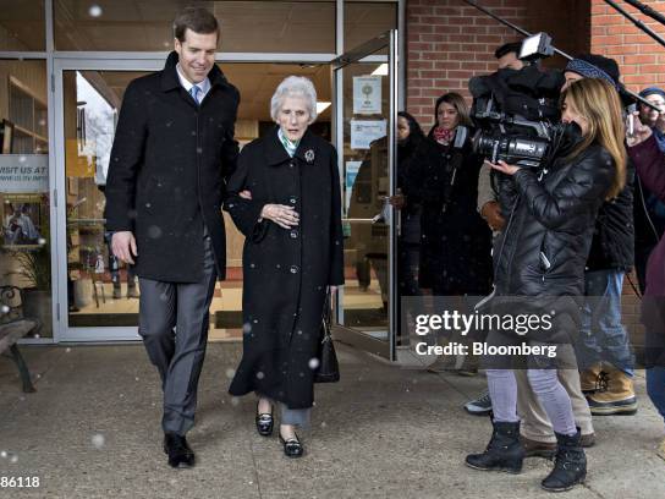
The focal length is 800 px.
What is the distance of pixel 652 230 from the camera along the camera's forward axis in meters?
4.53

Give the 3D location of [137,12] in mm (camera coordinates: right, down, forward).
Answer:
(-1631, -1978, 6713)

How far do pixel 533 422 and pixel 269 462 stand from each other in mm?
1243

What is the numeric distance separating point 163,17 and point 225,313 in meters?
3.36

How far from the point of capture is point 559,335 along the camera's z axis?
130 inches

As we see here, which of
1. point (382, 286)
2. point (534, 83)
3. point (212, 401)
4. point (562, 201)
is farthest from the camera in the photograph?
point (382, 286)

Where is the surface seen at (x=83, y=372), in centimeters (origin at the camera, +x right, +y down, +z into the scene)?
(-174, 86, 560)

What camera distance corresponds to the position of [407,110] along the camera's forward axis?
6804 mm

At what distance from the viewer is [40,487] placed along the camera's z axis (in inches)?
130

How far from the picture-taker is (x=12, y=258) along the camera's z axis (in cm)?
669

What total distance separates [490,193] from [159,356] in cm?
195

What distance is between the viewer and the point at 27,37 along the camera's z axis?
6.57 m

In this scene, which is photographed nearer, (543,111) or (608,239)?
(543,111)

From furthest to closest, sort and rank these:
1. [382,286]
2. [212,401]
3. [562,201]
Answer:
[382,286] → [212,401] → [562,201]

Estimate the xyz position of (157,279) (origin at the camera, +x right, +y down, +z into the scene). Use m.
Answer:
(-0.80, 0.14, 3.65)

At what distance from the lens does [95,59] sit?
260 inches

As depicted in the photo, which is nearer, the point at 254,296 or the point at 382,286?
the point at 254,296

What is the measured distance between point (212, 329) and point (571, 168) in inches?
198

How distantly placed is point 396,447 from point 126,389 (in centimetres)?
199

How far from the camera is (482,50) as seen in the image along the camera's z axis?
22.5 ft

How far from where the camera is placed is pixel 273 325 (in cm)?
383

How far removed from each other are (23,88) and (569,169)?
195 inches
